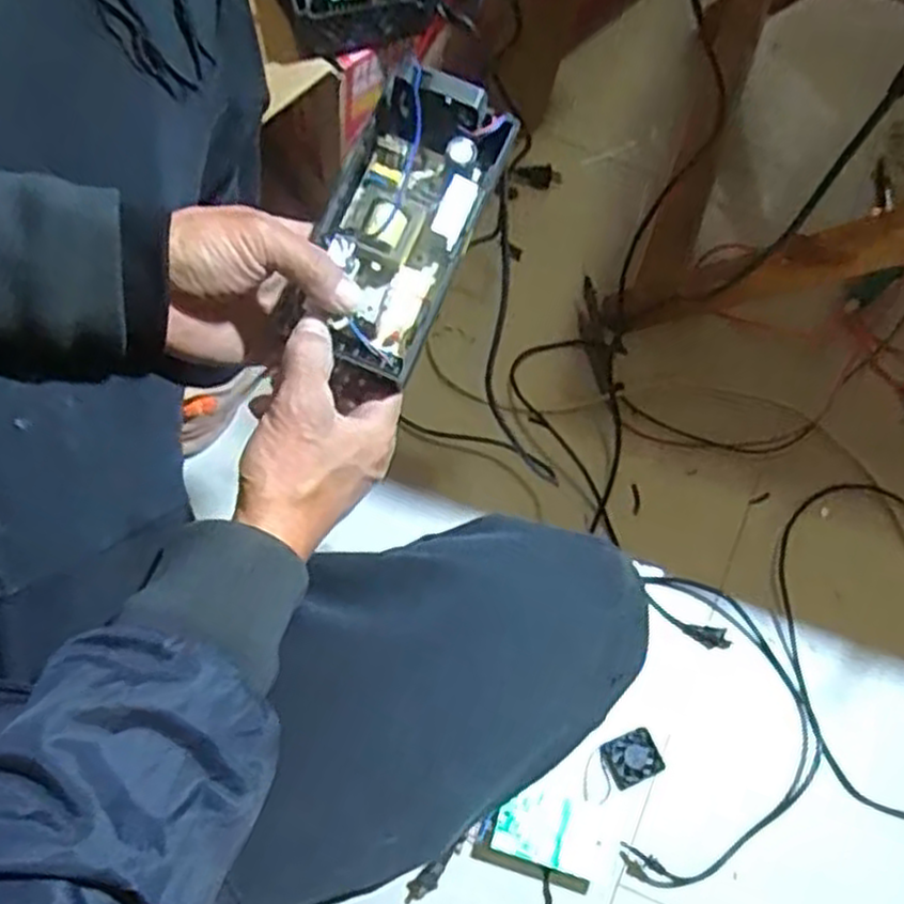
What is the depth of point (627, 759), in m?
0.85
